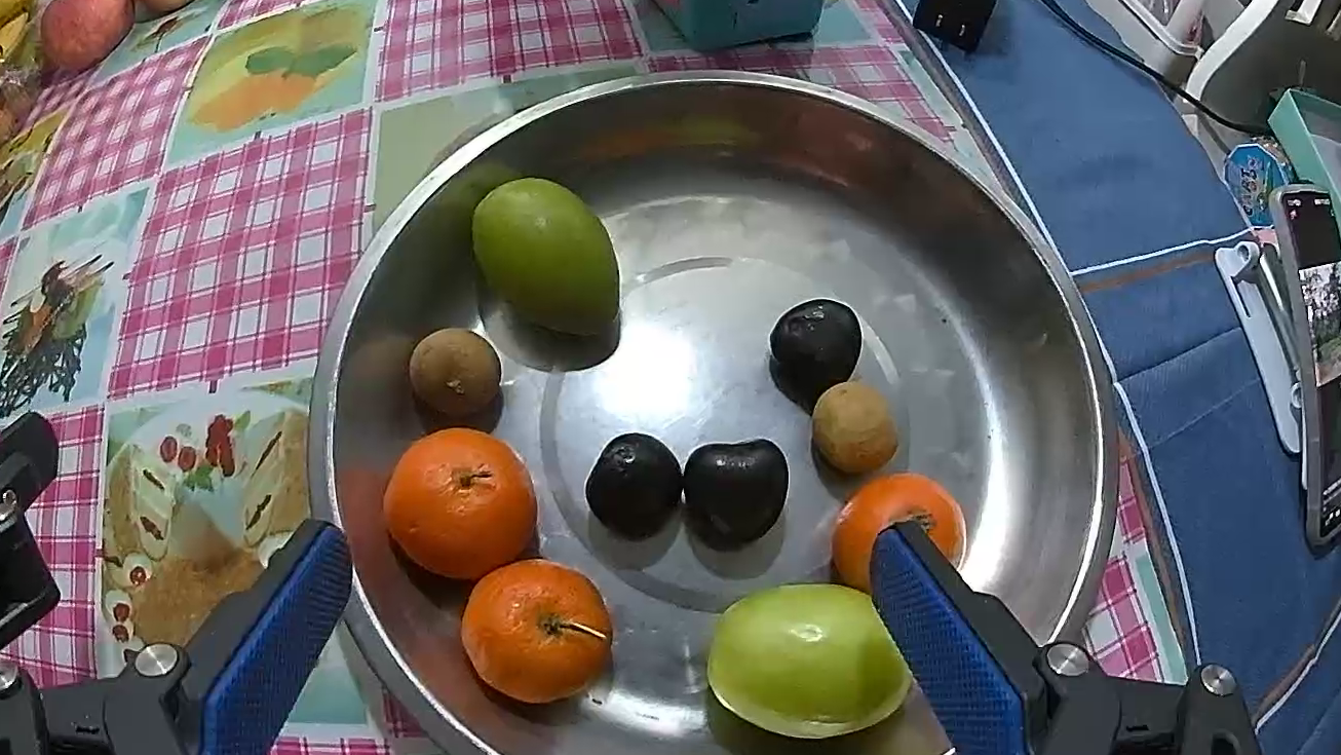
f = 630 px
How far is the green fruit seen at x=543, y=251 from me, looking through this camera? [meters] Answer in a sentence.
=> In camera coordinates, the green fruit seen at x=543, y=251 has a depth of 0.180 m.
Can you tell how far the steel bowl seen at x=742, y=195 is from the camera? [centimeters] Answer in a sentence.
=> The steel bowl seen at x=742, y=195 has a depth from the camera of 22.0 cm.
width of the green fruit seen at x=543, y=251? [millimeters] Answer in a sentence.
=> The width across the green fruit seen at x=543, y=251 works out to 36 mm.
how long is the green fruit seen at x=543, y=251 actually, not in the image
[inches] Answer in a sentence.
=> The actual length of the green fruit seen at x=543, y=251 is close to 2.1 in.
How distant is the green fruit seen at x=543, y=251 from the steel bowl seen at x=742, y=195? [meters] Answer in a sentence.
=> Between the steel bowl seen at x=742, y=195 and the green fruit seen at x=543, y=251, the distance is 0.083 m.
